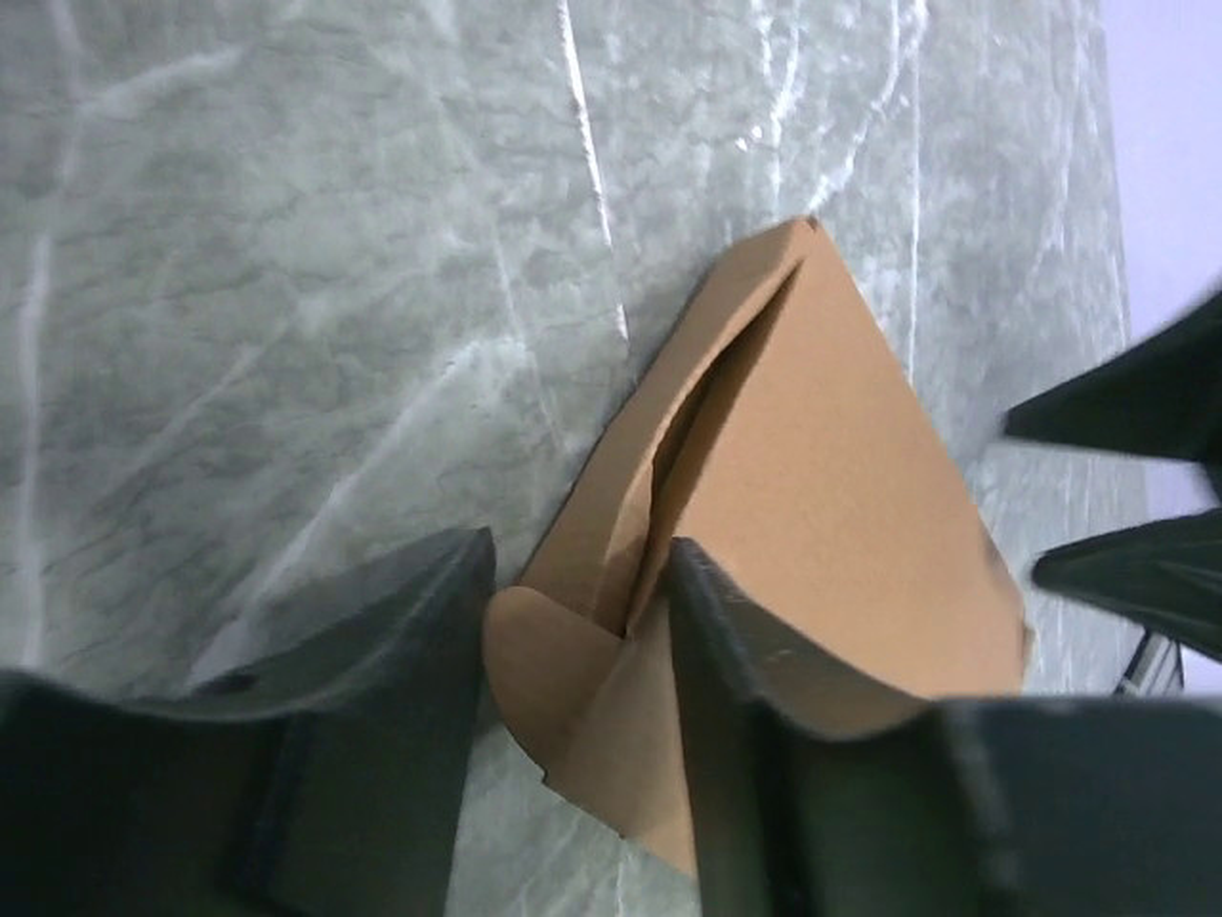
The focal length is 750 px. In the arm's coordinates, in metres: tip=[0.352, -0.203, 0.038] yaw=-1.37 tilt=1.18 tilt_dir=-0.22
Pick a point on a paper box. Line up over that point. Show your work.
Paper box: pixel (774, 440)
Spot straight below the gripper: (502, 551)
Offset right in the picture: about 0.055 m
Offset up in the picture: about 0.028 m
Picture right, in the arm's axes = (cos(yaw), sin(yaw)) = (cos(-1.37), sin(-1.37)) = (0.199, -0.980)
Picture up, in the arm's axes = (-sin(yaw), cos(yaw)) = (0.980, 0.199)
Move = offset right * picture right + offset up * picture up = 0.055 * (0.199, -0.980) + 0.028 * (0.980, 0.199) = (0.038, -0.048) m
Target = tip + move = (0.352, -0.203) + (0.038, -0.048) = (0.390, -0.251) m
Length of the move = sqrt(0.038^2 + (-0.048)^2) = 0.061 m
Lined up before the move (within 0.02 m)? 0.061 >= 0.02, so no
